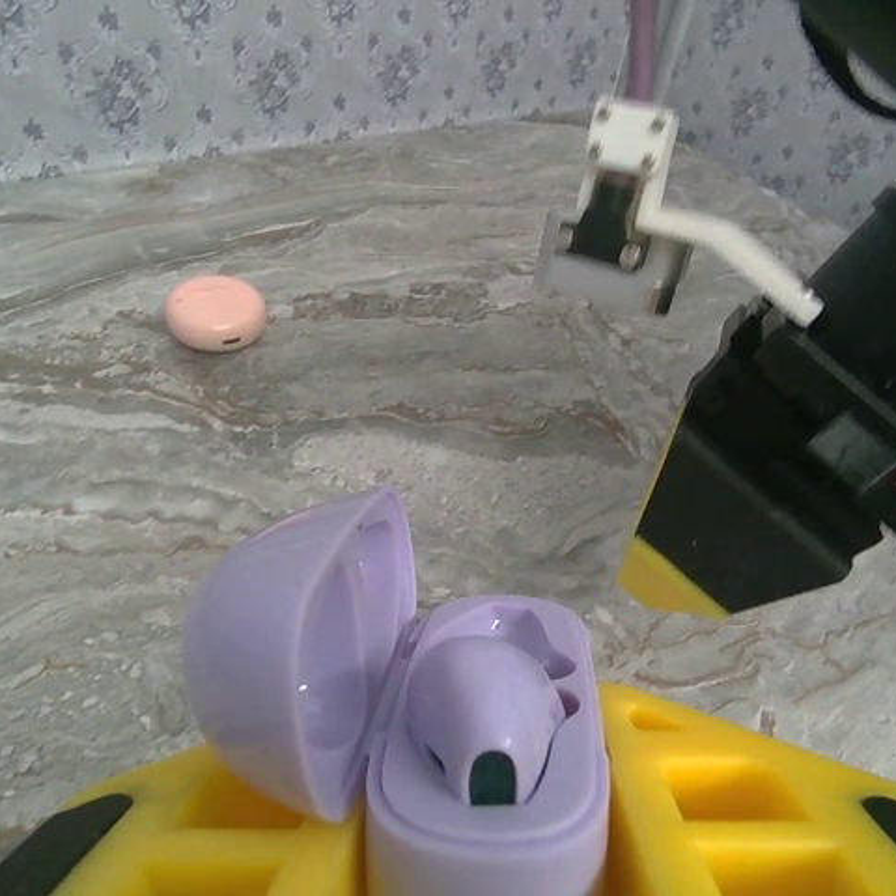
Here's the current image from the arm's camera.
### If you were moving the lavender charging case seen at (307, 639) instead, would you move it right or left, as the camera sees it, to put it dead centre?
right

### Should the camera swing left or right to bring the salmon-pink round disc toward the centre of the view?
left

